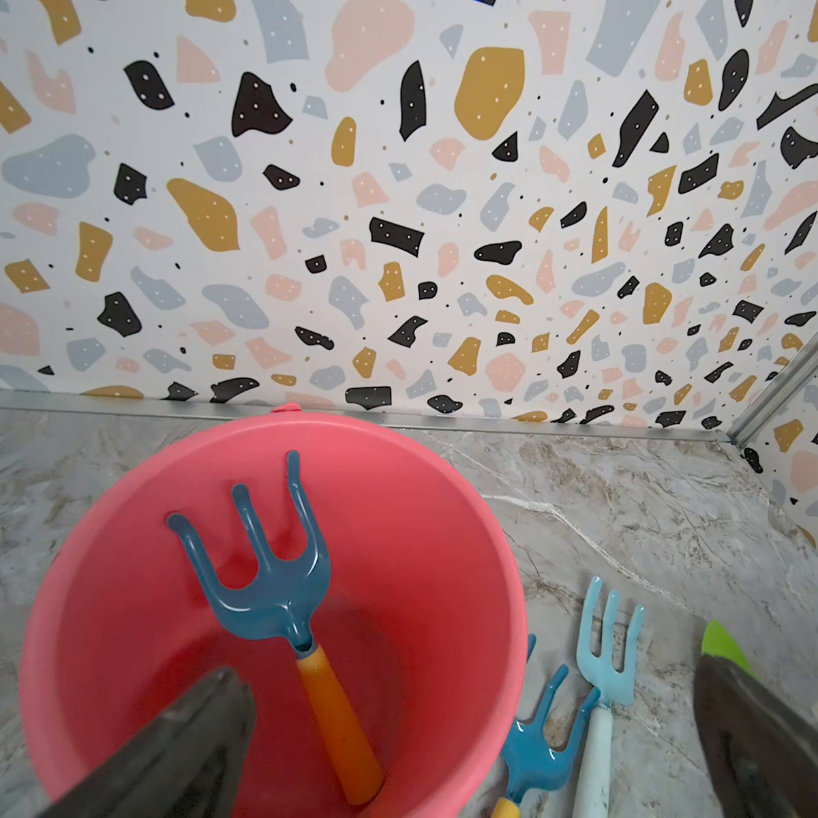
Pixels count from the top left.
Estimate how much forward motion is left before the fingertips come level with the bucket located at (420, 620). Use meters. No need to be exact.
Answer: approx. 0.18 meters
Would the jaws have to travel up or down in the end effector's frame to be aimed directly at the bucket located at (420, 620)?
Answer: down
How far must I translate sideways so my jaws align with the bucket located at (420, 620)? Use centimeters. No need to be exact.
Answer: left by 4 centimeters
